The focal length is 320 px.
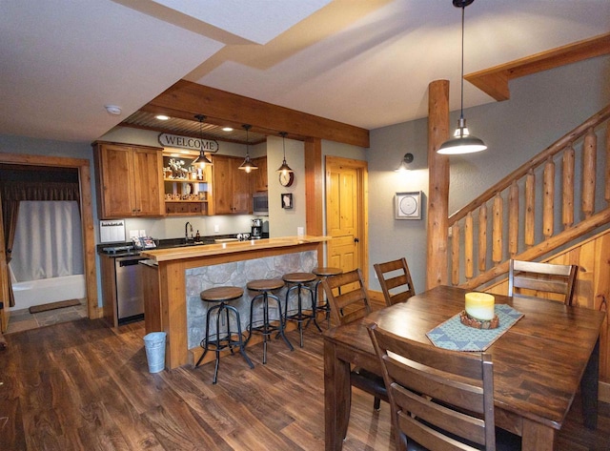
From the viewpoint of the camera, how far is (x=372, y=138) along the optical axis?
5.04 metres

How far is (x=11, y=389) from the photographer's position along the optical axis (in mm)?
2678

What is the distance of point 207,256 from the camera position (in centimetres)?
317

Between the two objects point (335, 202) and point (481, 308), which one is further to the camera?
point (335, 202)

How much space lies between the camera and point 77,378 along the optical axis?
2.85 meters

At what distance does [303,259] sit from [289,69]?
2234 mm

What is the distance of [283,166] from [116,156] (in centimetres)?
233

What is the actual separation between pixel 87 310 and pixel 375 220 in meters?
4.43

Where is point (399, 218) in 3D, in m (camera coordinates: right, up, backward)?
(1.40, 0.10, -4.74)

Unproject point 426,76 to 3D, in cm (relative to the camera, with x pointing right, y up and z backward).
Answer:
(113, 139, -300)

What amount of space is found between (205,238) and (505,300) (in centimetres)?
476

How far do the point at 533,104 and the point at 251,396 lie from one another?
401 centimetres

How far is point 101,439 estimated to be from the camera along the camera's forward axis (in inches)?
81.7

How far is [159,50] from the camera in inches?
74.0

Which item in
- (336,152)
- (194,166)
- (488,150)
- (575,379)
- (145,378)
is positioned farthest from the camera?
(194,166)

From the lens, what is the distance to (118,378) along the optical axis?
112 inches

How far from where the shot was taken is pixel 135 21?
1586 millimetres

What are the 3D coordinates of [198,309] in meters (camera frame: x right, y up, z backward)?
(-1.04, -0.82, -3.16)

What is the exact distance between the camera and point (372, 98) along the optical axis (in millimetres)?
3559

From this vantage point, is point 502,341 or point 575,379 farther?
point 502,341

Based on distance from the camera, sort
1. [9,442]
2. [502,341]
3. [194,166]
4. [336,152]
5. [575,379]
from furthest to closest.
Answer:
[194,166]
[336,152]
[9,442]
[502,341]
[575,379]

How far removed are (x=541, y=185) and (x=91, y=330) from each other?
5511mm
